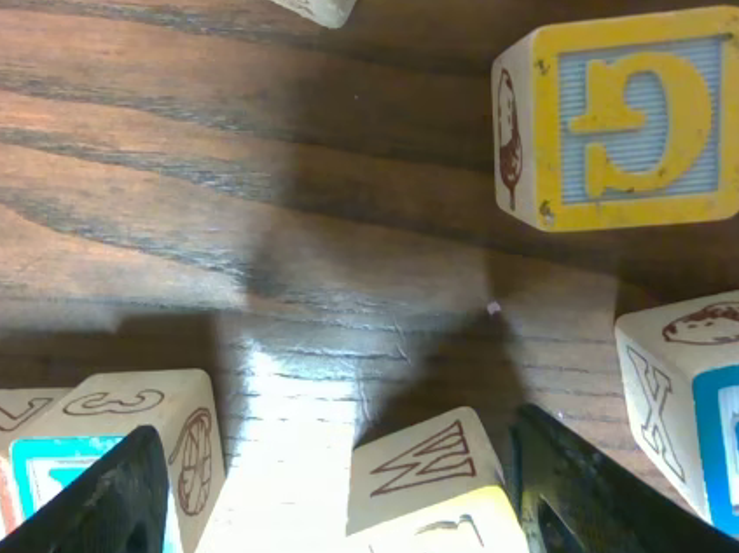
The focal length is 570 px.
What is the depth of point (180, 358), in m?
0.128
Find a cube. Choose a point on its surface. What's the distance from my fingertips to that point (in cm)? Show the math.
Where the fingertips would meet: at (319, 466), depth ≈ 9.5 cm
Cube: at (619, 89), depth ≈ 8.1 cm
Forward = object depth − fingertip depth = 8.1 − 9.5 = -1.4 cm
Right of the fingertips ≈ 4.3 cm
Down from the fingertips ≈ -5.9 cm
Distance = √(forward² + right² + down²) = √((-1.4)² + 4.3² + (-5.9)²) = 7.4 cm
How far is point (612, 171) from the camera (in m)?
0.083
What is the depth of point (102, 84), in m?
0.118
